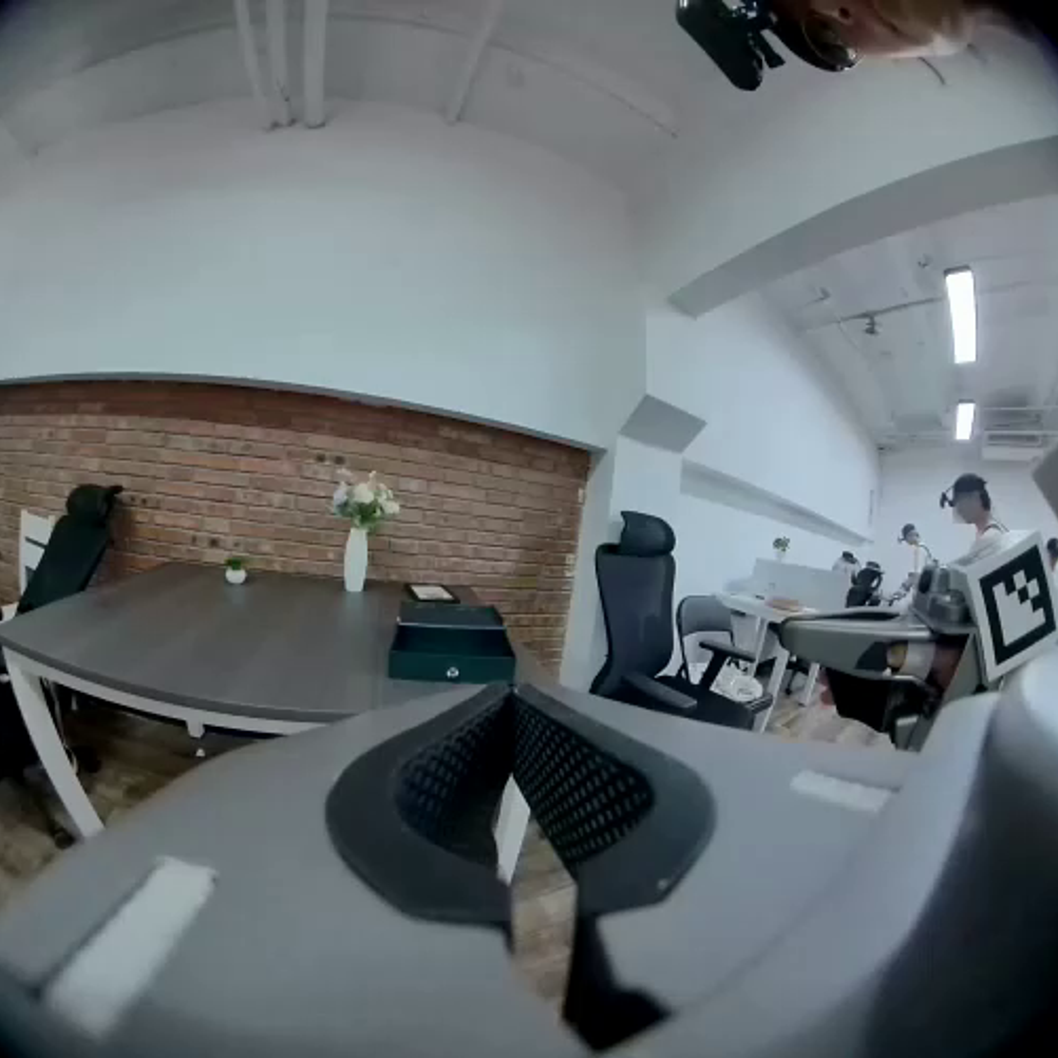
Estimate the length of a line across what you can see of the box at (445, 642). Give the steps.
True size: about 25.5 cm
Opposite edges: (394, 640), (510, 646)
Size in pixels = sqrt((510 - 394)^2 + (646 - 640)^2) = 116 px
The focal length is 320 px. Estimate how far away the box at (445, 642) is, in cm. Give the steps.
Distance from the camera = focal length * true size / size in pixels = 320 * 25.5 / 116 = 70.3 cm
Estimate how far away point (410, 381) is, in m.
1.019
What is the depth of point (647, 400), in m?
1.132
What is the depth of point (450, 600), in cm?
105.1
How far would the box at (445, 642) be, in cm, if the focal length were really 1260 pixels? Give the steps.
Distance from the camera = focal length * true size / size in pixels = 1260 * 25.5 / 116 = 277.0 cm
